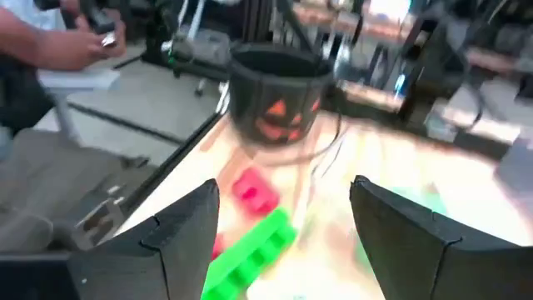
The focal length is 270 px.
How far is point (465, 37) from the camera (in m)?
0.313
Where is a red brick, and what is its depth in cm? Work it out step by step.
Position in the image: (254, 191)
Endpoints: (239, 205), (268, 181)
Span in pixels = sqrt((268 - 239)**2 + (205 - 181)**2) = 38 px
True span ~ 4.9 cm
Depth = focal length * true span / span in pixels = 270 * 4.9 / 38 = 34.8 cm
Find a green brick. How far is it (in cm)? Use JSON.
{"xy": [250, 249], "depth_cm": 28.0}
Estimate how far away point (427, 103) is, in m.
0.514
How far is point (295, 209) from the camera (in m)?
0.367
